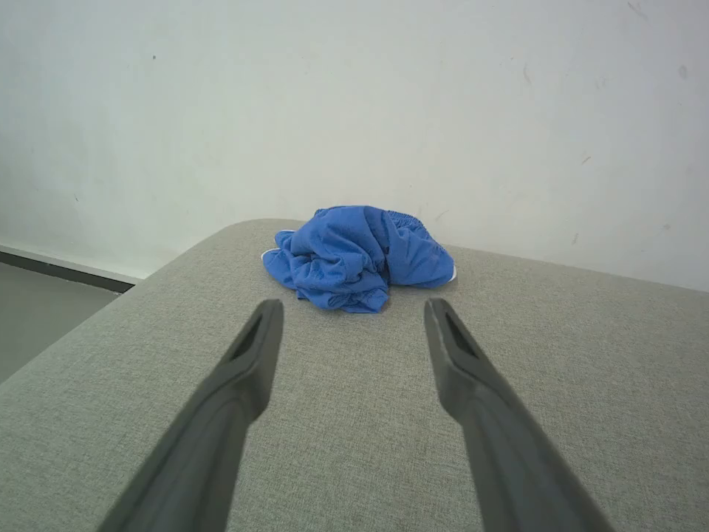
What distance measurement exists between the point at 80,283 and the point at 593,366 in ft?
4.149

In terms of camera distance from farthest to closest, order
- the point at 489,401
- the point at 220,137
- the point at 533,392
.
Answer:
the point at 220,137
the point at 533,392
the point at 489,401

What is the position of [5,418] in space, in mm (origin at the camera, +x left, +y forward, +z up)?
(264, 274, -115)

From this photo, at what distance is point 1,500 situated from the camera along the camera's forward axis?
0.223m

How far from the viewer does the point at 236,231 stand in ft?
1.791

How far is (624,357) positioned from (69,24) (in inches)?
38.95

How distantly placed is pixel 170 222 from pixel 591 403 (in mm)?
859

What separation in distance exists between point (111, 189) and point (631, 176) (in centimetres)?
102.8

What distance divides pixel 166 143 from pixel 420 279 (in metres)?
0.632

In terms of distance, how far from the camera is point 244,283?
39.4 centimetres

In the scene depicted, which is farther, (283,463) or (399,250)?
(399,250)

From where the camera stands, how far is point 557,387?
0.897 feet

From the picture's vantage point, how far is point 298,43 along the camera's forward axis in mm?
569

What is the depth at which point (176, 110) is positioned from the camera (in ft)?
2.254

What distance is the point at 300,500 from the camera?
0.216 meters

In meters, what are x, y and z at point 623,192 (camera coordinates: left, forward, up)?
(-0.416, 0.541, 0.113)

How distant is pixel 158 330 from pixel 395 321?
0.217 metres

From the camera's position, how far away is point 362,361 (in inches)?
11.62

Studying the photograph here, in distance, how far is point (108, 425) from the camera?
0.260 m

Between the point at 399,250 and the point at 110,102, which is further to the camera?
the point at 110,102

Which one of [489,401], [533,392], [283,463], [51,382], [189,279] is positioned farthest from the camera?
[189,279]

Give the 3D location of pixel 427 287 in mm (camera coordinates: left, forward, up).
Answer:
(-76, 381, -23)

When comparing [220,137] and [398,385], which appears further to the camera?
[220,137]
